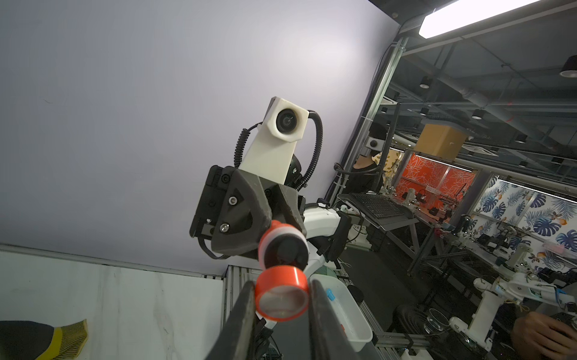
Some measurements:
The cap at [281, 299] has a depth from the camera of 8.6 cm.
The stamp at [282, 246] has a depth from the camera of 10.3 cm.
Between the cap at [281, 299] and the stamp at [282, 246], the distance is 2.3 cm.
